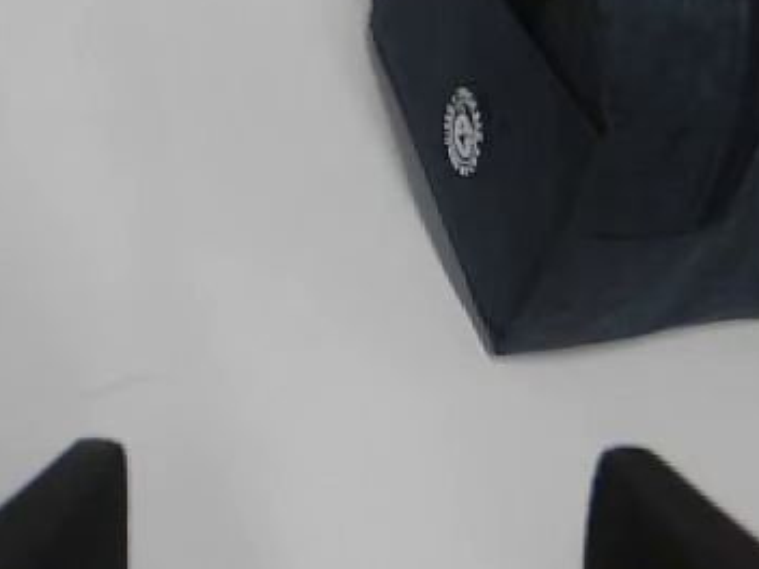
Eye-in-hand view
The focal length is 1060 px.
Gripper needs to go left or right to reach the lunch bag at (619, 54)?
Right

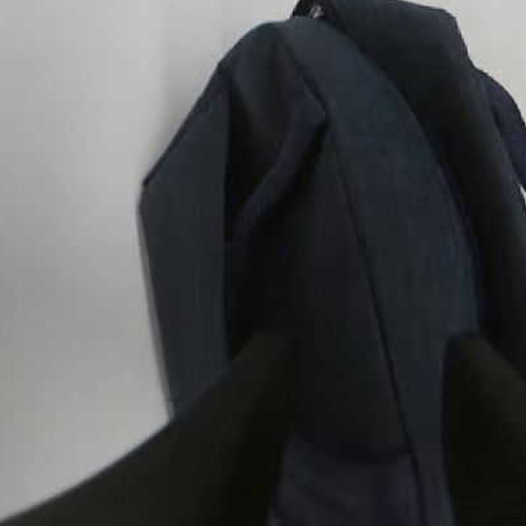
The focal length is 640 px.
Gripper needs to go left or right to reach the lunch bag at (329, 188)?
Left

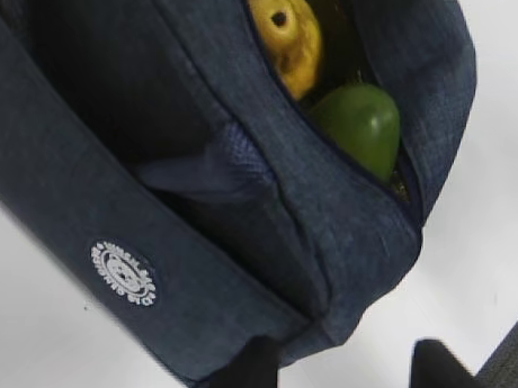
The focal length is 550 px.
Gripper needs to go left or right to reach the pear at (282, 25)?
Left

